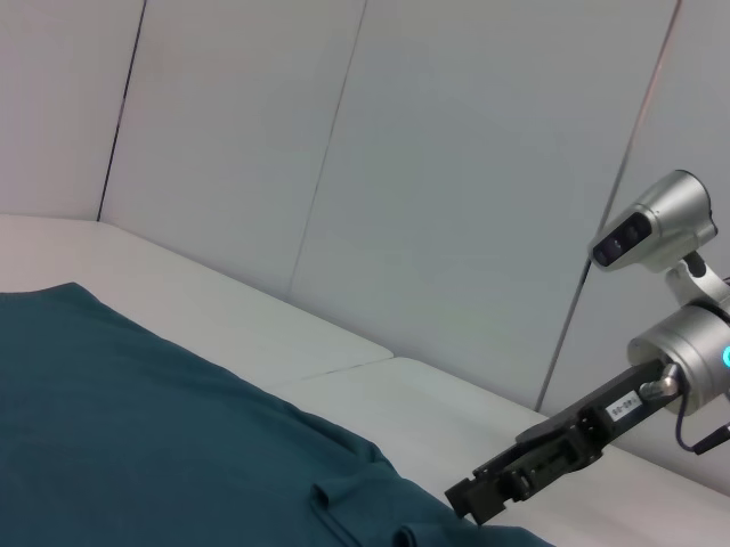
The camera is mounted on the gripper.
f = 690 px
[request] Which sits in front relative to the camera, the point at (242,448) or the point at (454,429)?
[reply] Pretty sure it's the point at (242,448).
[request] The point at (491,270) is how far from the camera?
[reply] Its depth is about 0.859 meters.
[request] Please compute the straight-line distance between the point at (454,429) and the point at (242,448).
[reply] They're about 0.258 meters apart.
